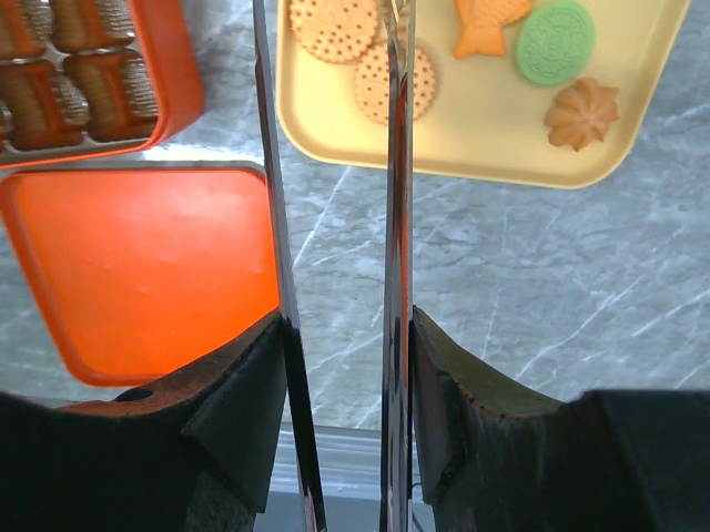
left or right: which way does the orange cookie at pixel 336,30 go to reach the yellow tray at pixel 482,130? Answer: Right
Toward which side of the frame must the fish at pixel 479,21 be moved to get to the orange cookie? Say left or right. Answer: Left
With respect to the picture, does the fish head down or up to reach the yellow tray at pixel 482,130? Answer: Down
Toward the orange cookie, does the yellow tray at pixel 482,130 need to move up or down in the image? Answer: Up
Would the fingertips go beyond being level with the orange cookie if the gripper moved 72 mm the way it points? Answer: Nope
